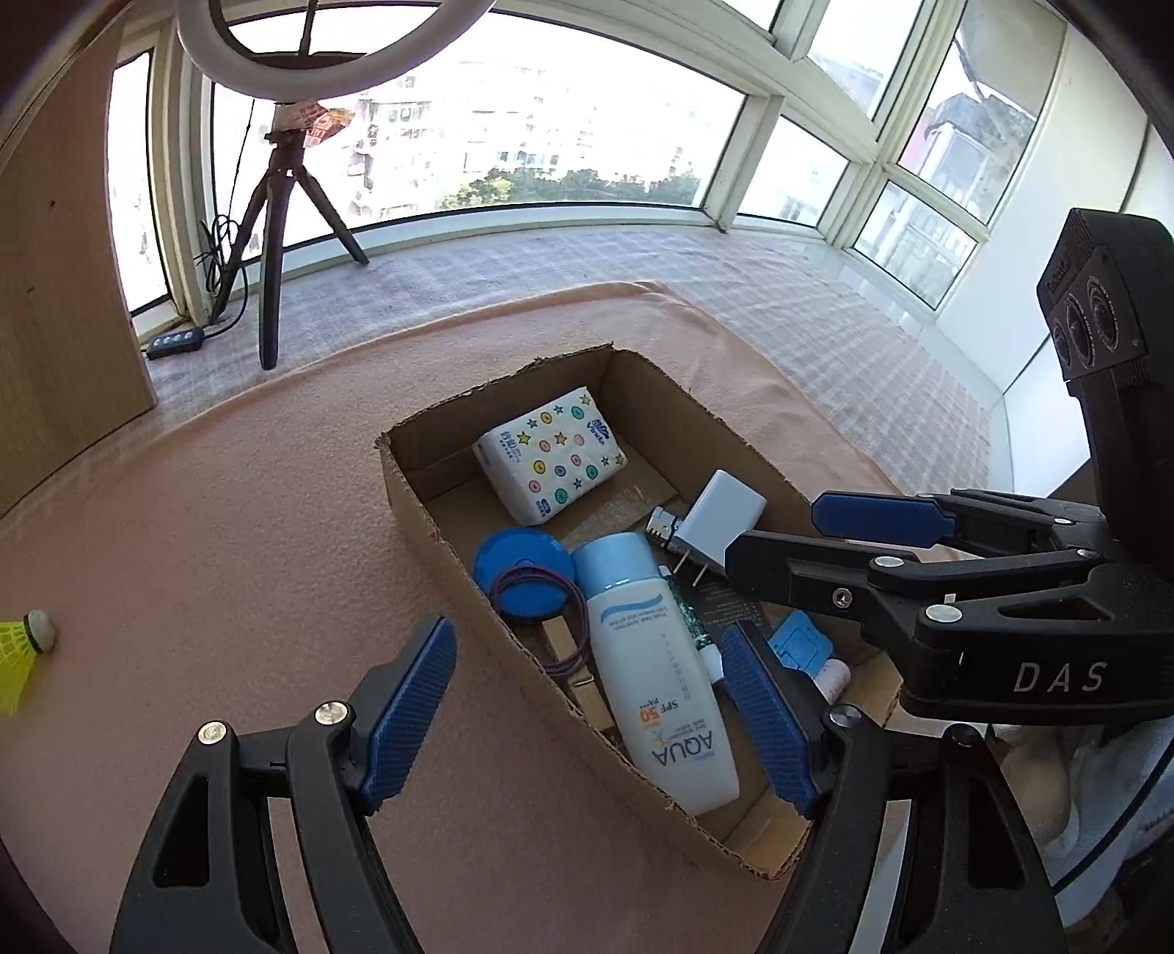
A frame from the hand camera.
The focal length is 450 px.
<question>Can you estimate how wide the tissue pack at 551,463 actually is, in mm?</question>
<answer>76mm</answer>
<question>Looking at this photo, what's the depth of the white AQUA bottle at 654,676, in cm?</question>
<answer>20.2cm</answer>
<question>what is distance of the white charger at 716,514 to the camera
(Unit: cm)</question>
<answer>24.8cm</answer>
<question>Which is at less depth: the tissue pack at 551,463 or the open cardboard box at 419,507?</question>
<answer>the open cardboard box</answer>
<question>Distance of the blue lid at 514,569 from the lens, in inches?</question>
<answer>8.9in</answer>
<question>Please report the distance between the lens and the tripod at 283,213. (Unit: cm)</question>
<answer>23.9cm</answer>
